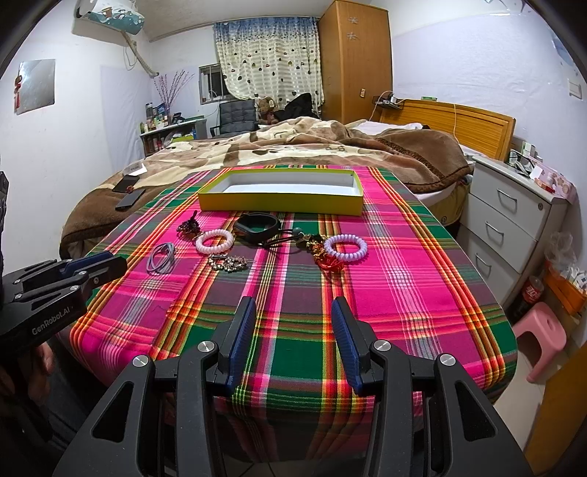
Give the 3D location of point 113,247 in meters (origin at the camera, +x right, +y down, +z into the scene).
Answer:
(-0.300, 0.003, 0.293)

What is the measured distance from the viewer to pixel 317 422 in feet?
0.399

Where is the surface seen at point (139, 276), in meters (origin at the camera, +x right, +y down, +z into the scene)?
(-0.194, 0.038, 0.239)

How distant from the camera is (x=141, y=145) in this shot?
2010 mm

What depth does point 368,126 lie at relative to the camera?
5.321ft

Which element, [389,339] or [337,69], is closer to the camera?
[389,339]

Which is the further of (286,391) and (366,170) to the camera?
(366,170)

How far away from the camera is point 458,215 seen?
30.90 inches

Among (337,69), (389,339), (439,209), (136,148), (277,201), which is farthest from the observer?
(136,148)

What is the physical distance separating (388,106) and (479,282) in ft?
6.957

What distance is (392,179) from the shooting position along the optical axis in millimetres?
512

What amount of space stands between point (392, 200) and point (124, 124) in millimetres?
2594

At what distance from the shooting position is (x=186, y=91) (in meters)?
2.147

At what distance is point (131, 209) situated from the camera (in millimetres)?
604

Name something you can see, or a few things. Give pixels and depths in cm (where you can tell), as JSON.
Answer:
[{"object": "pale coil bracelet", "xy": [346, 248]}, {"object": "pink stool", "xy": [543, 338]}, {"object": "box", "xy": [281, 200], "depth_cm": 35.1}]

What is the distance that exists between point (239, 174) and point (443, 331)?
48.4 cm

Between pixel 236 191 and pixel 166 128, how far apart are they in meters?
2.396

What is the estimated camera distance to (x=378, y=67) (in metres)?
1.597
